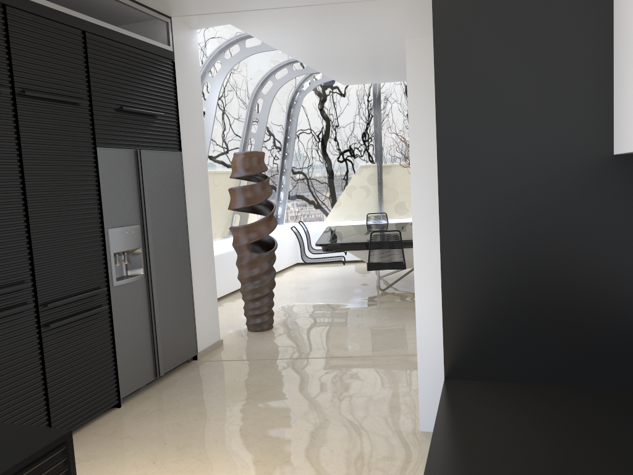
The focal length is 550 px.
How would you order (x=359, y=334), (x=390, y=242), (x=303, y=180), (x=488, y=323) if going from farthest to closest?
1. (x=303, y=180)
2. (x=390, y=242)
3. (x=359, y=334)
4. (x=488, y=323)

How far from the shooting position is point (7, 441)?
4.74 ft

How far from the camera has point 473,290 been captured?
1658 millimetres

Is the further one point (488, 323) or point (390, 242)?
point (390, 242)

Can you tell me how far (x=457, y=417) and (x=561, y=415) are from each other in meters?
0.27

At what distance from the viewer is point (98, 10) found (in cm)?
425

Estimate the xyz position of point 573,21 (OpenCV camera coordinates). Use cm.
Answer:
(70, -59, 150)

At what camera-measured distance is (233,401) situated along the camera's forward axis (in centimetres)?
382

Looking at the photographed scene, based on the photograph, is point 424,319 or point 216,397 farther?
point 216,397

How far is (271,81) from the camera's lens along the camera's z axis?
8.31 m

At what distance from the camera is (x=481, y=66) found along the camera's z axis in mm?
1580

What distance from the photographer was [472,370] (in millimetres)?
1686

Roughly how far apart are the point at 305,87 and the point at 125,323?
20.8 ft

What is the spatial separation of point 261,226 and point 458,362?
389 centimetres

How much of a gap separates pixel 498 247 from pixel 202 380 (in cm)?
321

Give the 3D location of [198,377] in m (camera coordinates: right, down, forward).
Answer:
(-0.94, 1.11, 4.35)

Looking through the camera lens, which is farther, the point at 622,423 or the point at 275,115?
the point at 275,115

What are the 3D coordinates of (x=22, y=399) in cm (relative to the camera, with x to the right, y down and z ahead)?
(-165, 91, 307)

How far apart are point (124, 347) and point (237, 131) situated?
187 inches

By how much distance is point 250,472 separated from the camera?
2.87 metres

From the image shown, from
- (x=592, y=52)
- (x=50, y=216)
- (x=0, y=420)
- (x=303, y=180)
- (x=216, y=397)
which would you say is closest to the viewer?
(x=592, y=52)

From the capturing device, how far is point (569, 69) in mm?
1513

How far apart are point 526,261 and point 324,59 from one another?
529cm
